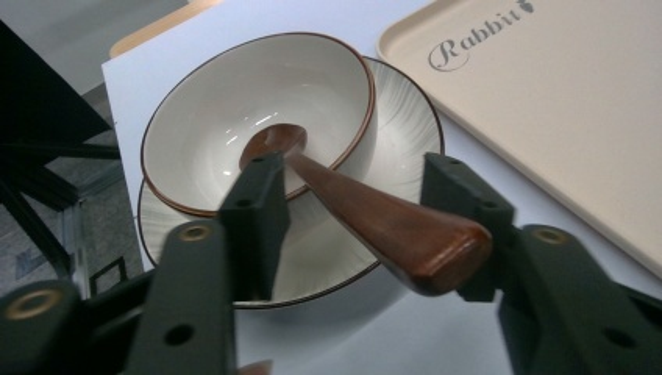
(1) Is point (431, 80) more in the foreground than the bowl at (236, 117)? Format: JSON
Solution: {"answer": false}
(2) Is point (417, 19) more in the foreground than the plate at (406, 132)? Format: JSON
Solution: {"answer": false}
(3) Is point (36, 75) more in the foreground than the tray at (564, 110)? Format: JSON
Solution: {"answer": false}
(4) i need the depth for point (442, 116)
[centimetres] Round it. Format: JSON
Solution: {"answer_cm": 23}
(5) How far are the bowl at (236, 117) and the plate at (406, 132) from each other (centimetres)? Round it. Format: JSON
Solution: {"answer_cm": 10}
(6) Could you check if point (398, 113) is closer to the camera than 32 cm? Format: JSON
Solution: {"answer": true}
